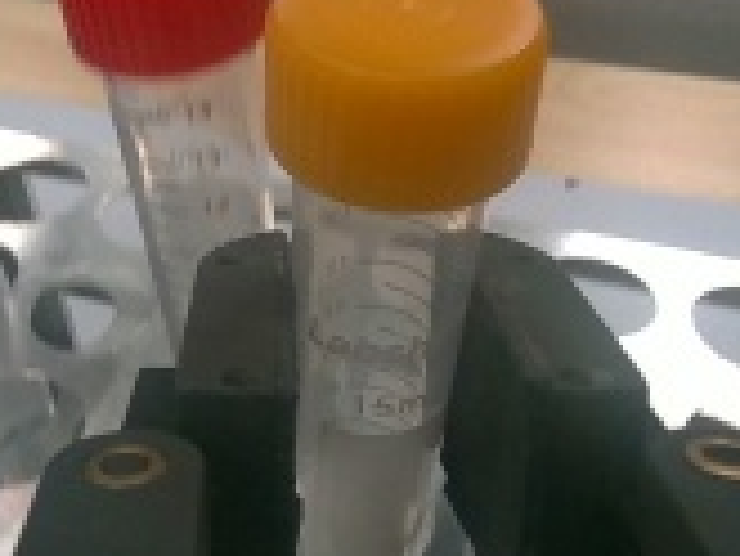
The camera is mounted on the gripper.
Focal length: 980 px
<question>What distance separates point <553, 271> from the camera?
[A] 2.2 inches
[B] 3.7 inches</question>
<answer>[B]</answer>
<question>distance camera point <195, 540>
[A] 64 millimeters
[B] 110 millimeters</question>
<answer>[A]</answer>
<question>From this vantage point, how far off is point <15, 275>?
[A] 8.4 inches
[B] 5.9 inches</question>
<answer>[B]</answer>
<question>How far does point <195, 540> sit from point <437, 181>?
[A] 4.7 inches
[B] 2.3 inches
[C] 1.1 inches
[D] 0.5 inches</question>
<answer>[C]</answer>
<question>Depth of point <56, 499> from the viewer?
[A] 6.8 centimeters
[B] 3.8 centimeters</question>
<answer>[A]</answer>
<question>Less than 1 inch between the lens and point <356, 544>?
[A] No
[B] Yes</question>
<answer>[A]</answer>
